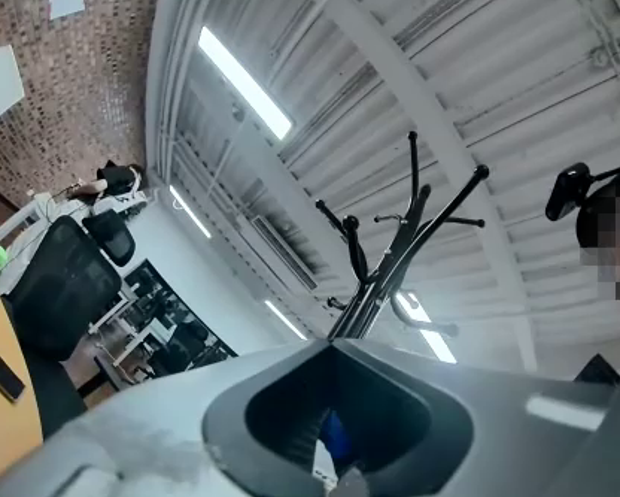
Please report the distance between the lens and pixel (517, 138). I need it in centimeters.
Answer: It's 106 centimetres away.
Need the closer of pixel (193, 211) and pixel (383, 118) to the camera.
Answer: Pixel (383, 118) is in front.
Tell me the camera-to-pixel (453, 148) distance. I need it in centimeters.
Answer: It's about 121 centimetres away.
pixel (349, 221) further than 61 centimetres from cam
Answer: No
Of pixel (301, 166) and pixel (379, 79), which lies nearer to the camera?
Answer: I'd say pixel (379, 79).
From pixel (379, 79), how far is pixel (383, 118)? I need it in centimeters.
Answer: Around 31 centimetres.
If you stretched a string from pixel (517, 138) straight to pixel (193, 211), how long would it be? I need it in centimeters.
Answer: ~464 centimetres
